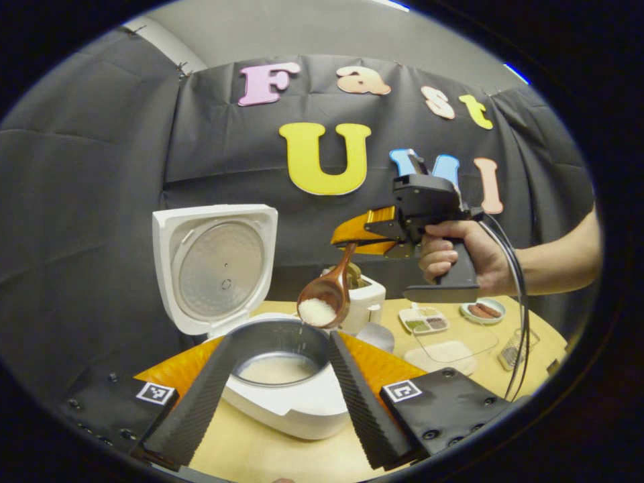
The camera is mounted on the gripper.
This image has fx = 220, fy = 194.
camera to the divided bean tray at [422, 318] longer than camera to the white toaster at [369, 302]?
Yes
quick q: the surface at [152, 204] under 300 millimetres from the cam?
No
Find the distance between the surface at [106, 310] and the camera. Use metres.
0.388
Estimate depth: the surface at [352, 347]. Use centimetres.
12.1
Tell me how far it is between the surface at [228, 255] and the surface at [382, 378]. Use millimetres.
351
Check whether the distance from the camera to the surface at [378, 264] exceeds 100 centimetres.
No
